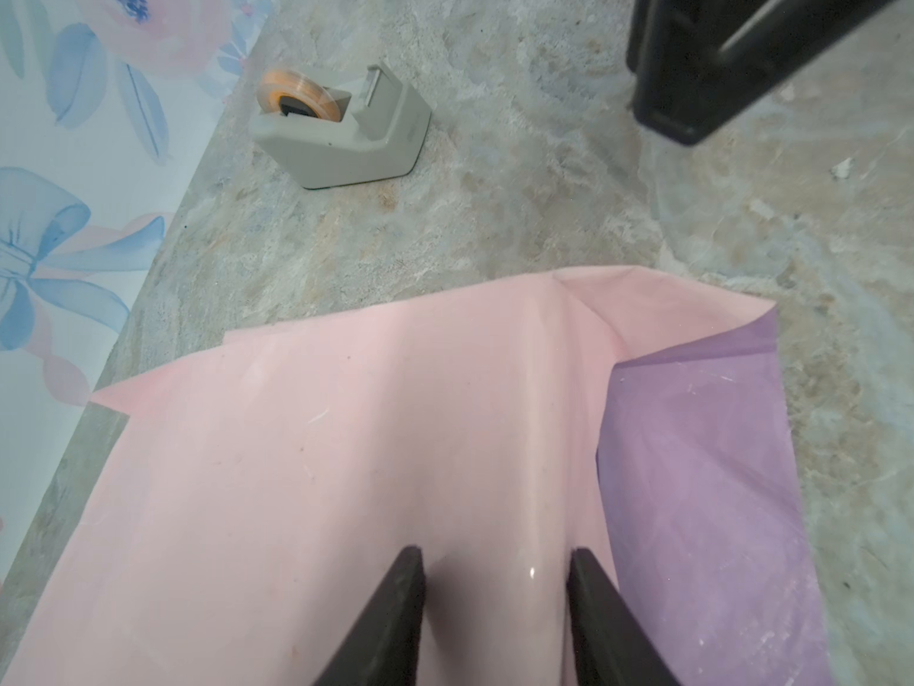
(1) Is moving the gripper left a move away from the tape roll?
[1] Yes [2] No
Solution: [2] No
(2) Does the claw lie to the right of the tape dispenser here?
[1] No [2] Yes
Solution: [2] Yes
(3) Is the end effector's horizontal position to the right of the wrapping paper at (349, 436)?
[1] Yes [2] No
Solution: [1] Yes
(4) Does sliding the tape roll across to the wrapping paper at (349, 436) bring it closer to the camera or take it farther from the camera?
[1] farther [2] closer
Solution: [2] closer
(5) Determine whether a 42 centimeters forward translation of the gripper leaves the fingertips short of the point level with the tape dispenser.
[1] Yes [2] No
Solution: [2] No
(6) I need the image direction: is the wrapping paper at (349, 436) up or down from the tape dispenser in this shot?
[1] down [2] up
Solution: [1] down
